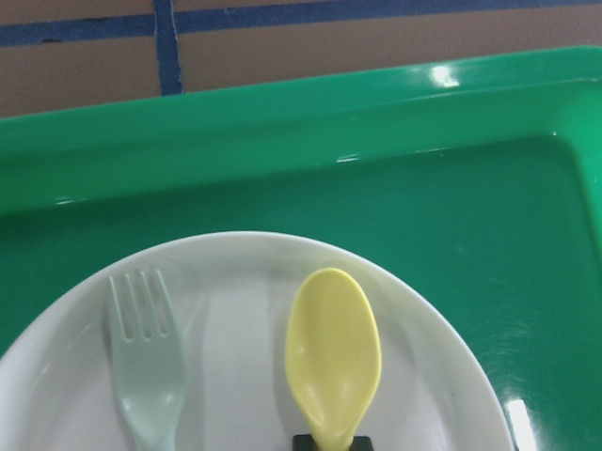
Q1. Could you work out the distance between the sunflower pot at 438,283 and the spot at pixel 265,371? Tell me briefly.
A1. I can't answer that: there isn't a sunflower pot in the photo.

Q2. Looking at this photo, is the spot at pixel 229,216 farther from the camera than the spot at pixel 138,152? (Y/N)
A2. Y.

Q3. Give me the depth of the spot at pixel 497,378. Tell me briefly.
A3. I'd estimate 174 mm.

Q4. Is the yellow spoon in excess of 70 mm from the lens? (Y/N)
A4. Y.

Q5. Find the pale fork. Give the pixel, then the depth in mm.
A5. 145,363, 156 mm

